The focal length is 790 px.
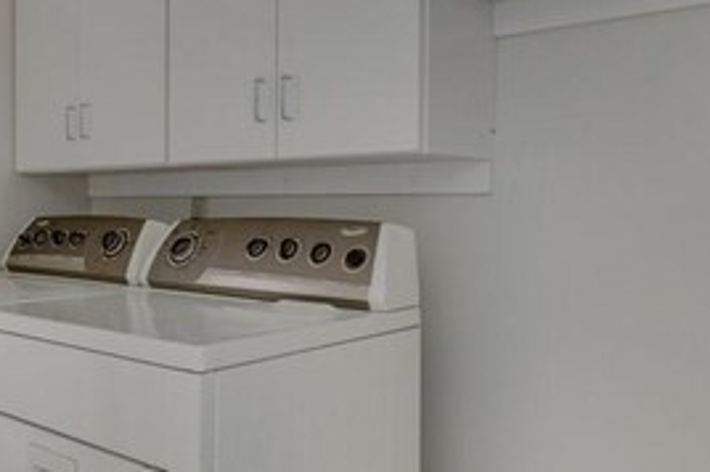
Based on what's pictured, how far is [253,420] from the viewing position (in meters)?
1.31

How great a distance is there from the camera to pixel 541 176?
1.89 metres

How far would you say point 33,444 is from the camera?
4.79 ft

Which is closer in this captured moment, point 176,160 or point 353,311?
point 353,311

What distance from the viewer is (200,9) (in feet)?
6.43

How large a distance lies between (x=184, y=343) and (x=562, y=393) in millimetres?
985

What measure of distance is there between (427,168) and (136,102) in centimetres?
81

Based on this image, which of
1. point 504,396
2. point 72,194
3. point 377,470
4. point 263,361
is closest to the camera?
point 263,361

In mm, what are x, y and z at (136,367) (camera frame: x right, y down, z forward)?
(-372, 221, 1293)

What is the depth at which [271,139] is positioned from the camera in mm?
1841

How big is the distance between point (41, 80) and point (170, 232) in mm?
764

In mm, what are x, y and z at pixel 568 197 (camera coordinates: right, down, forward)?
(456, -88, 1860)

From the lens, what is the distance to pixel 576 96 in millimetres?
1843

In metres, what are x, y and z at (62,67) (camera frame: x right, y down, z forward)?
(-0.92, -0.53, 2.34)

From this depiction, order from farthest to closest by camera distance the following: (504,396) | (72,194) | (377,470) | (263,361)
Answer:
1. (72,194)
2. (504,396)
3. (377,470)
4. (263,361)

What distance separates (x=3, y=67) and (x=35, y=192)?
447 mm

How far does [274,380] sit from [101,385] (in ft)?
1.00

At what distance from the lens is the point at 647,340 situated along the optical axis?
178cm

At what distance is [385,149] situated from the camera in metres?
1.68

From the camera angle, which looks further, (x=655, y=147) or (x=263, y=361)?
(x=655, y=147)

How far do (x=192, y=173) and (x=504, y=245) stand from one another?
3.30 ft

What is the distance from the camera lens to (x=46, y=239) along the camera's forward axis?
2.41 meters
